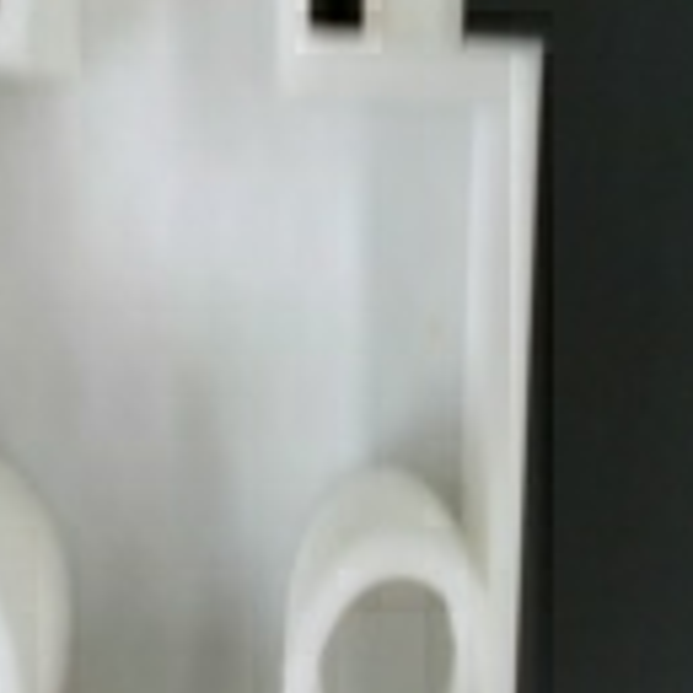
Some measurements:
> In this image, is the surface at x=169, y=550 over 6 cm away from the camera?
yes
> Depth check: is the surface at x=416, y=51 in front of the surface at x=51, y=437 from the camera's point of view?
yes
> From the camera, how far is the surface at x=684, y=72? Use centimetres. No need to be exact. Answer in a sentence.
I'd estimate 14 cm.
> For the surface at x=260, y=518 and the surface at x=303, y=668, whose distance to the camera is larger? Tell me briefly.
Probably the surface at x=260, y=518.
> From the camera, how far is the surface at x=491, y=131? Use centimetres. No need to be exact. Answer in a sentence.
Its depth is about 12 cm.
